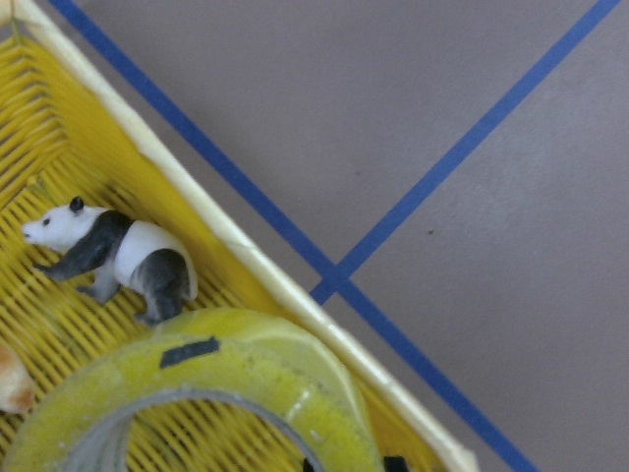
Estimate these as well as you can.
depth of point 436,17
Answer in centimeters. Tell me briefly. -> Point 436,17 lies at roughly 27.6 centimeters from the camera.
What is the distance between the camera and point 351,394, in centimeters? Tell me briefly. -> The camera is separated from point 351,394 by 13.6 centimeters.
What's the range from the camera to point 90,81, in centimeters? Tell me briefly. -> The camera sees point 90,81 at a depth of 19.4 centimeters.
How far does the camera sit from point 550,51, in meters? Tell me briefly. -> The depth of point 550,51 is 0.278 meters.
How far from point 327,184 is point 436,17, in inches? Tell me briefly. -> From point 436,17 to point 327,184 it is 4.9 inches.
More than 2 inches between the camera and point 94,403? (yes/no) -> Yes.
